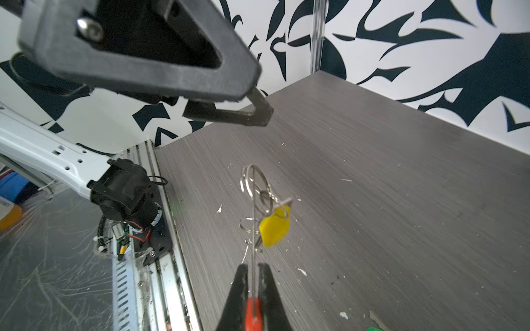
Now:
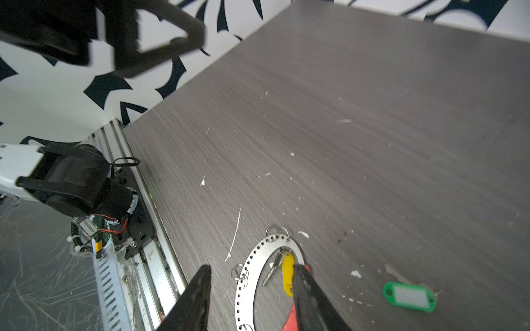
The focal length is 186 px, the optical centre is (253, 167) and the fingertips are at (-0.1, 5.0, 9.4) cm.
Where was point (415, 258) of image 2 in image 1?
[395, 309]
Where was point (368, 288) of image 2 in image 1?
[353, 329]
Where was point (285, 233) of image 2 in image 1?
[286, 268]
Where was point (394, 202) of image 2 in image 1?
[381, 257]
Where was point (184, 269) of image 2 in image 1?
[193, 285]
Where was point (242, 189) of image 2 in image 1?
[253, 223]
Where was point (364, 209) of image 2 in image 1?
[356, 259]
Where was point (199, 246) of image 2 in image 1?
[210, 267]
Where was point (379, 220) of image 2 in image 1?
[367, 271]
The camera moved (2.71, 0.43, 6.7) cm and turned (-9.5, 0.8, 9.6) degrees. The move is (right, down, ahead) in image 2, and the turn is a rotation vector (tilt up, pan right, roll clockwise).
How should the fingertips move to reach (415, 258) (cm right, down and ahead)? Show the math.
Same point in image 1: (395, 309)
Lens distortion: small
With the camera's turn undone = (395, 309) rotated by (9.5, -0.8, -9.6) degrees = (395, 243)
Disparity in x = 395 − 415 = -20 px
Pixels from centre = 395 − 253 = 142 px
Depth = (focal length × move right − pixels from centre × move ahead) ÷ disparity = (186 × 2.71 − 142 × 6.7) ÷ (-20) = (504.06 − 951.4) ÷ (-20) = -447.34 ÷ (-20) = 22.4 cm
Right of the camera ≈ 19.7 cm
Down from the camera ≈ 10.3 cm
Offset = (right, down, depth) − fingertips = (19.7, 10.3, 22.4) − (-0.1, 5.0, 9.4) = (19.8, 5.3, 13.0) cm
Between the fingers? no
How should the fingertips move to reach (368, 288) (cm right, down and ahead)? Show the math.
Same point in image 1: (353, 329)
Lens distortion: small, but non-square pixels can throw off triangulation
Depth by eye ≈ 22.6 cm
Right of the camera ≈ 14.1 cm
Down from the camera ≈ 13.8 cm
Offset = (right, down, depth) − fingertips = (14.1, 13.8, 22.6) − (-0.1, 5.0, 9.4) = (14.2, 8.8, 13.2) cm
Between the fingers? no
